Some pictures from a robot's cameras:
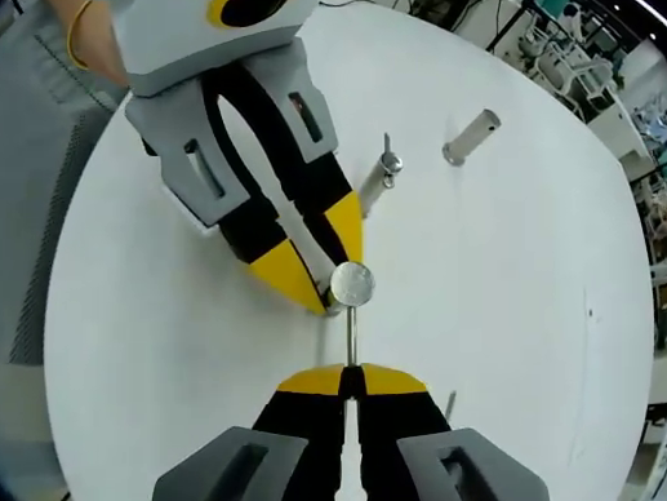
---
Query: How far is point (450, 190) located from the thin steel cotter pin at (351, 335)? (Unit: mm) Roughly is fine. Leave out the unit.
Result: 167
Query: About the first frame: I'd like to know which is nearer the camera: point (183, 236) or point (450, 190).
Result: point (183, 236)
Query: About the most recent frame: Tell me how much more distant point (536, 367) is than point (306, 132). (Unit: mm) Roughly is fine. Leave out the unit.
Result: 82
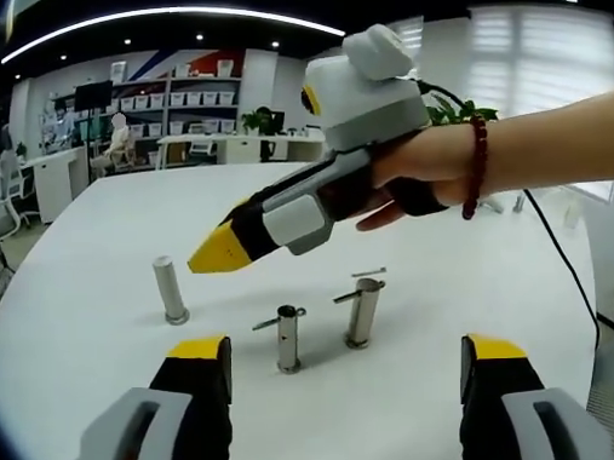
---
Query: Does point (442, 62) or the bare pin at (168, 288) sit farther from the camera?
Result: point (442, 62)
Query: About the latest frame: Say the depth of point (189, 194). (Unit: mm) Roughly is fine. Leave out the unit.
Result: 595
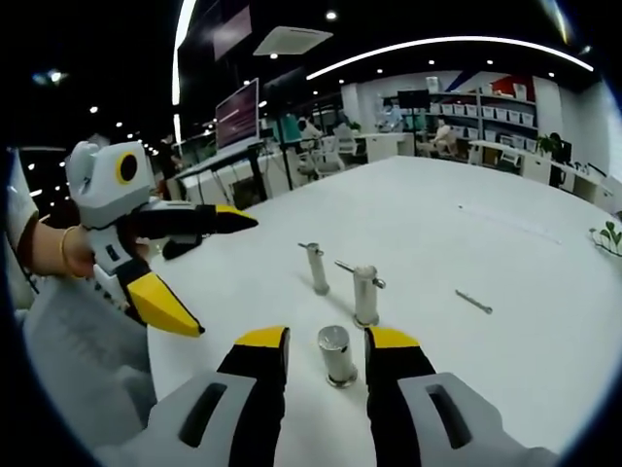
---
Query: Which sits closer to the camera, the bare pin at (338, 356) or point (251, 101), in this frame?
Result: bare pin at (338, 356)
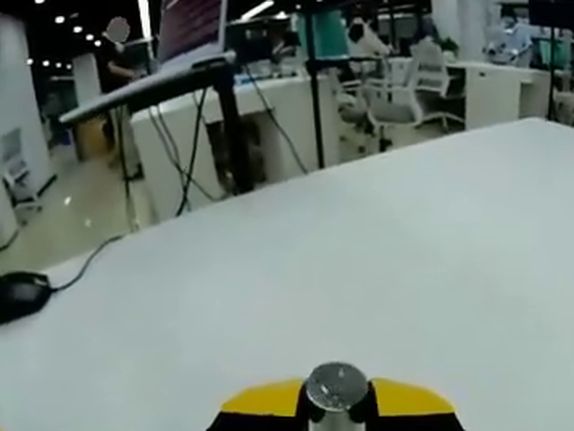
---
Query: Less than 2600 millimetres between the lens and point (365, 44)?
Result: No
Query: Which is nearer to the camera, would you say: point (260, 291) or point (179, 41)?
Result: point (260, 291)
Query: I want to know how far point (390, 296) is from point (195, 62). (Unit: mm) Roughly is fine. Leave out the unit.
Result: 381
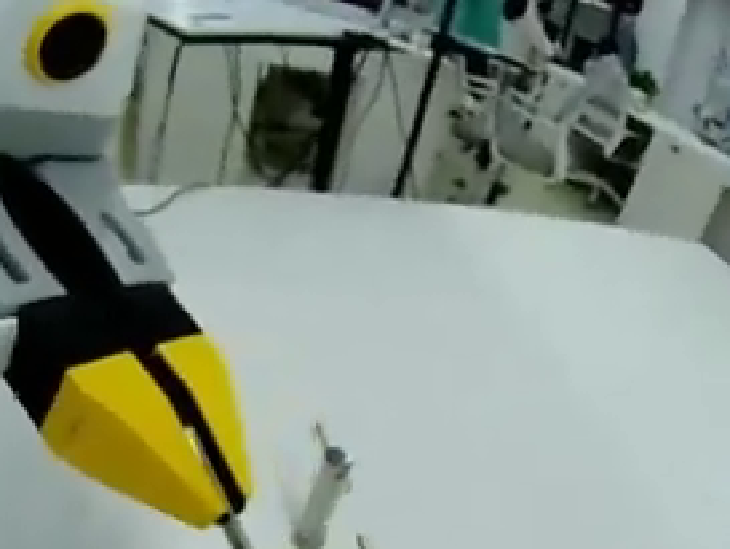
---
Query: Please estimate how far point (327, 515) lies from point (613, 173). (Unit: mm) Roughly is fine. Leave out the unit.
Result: 3831
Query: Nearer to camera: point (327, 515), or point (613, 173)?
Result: point (327, 515)
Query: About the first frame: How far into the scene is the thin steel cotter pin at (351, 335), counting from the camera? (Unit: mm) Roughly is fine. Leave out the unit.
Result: 124
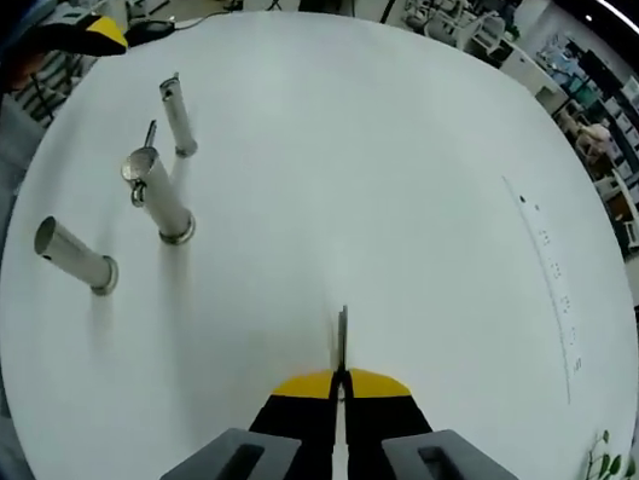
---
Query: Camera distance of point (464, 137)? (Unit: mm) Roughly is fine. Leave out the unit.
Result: 249
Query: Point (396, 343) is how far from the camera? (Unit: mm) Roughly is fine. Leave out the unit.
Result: 140
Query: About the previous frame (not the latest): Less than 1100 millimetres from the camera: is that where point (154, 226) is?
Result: Yes
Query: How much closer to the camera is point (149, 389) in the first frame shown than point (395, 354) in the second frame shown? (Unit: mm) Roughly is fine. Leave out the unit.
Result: 70
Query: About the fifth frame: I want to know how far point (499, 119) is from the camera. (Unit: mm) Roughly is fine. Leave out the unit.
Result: 2316
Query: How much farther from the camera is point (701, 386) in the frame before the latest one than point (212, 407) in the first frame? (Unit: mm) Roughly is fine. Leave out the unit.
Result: 361
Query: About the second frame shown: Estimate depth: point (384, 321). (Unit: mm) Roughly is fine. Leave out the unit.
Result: 242
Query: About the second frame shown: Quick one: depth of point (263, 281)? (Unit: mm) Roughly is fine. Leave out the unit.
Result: 297
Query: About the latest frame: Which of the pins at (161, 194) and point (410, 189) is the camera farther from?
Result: point (410, 189)
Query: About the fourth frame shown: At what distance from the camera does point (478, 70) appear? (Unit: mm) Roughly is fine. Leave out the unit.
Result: 2671
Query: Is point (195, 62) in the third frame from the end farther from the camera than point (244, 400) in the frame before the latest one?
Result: Yes
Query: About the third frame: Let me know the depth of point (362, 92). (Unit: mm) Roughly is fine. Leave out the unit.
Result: 5058
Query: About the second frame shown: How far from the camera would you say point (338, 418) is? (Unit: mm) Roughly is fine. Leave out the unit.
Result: 143
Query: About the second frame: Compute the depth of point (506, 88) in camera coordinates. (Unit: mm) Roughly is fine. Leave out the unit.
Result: 1603
